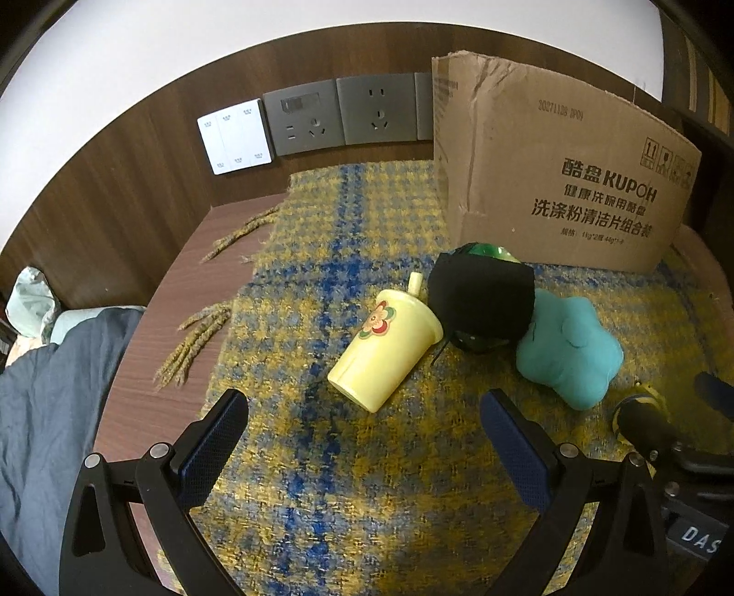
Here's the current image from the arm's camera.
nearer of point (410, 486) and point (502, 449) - point (502, 449)
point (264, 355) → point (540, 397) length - 168 mm
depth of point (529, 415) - 127 mm
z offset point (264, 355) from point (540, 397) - 37 mm
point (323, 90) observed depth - 236 mm
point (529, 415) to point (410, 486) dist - 74 mm
